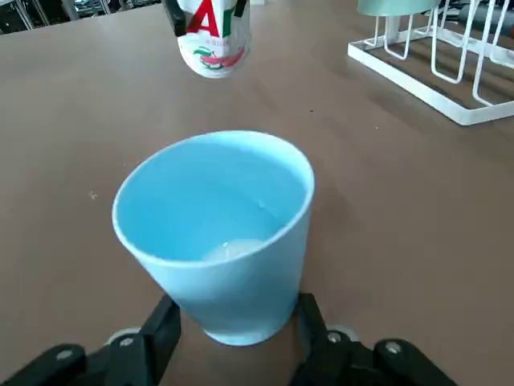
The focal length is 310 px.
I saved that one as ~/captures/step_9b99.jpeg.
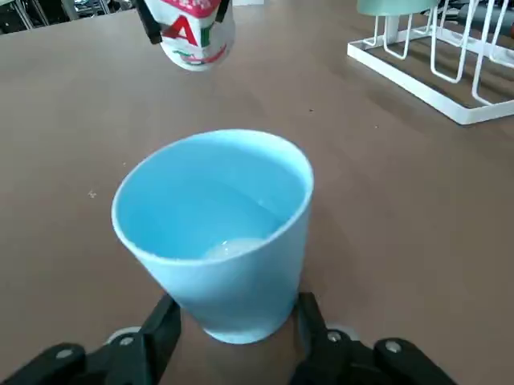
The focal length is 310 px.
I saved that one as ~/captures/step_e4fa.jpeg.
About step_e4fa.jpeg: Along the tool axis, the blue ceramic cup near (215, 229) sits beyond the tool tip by 0.02 metres.
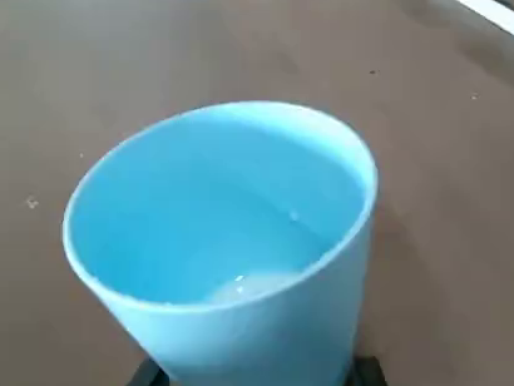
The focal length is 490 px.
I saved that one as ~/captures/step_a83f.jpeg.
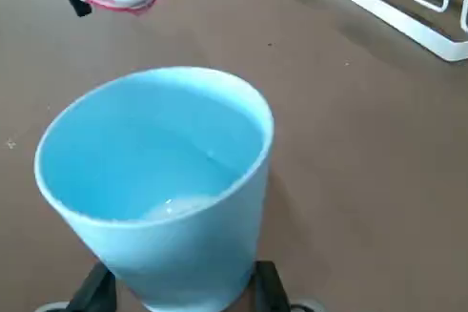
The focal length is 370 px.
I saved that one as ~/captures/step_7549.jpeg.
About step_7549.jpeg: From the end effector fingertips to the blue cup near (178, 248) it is 0.06 metres.
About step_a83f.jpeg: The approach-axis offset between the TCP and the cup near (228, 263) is 0.02 metres.
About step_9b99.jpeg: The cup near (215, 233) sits 0.04 metres from the gripper's fingertips.
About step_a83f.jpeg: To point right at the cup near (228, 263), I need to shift 0.01 metres left and 0.03 metres up.
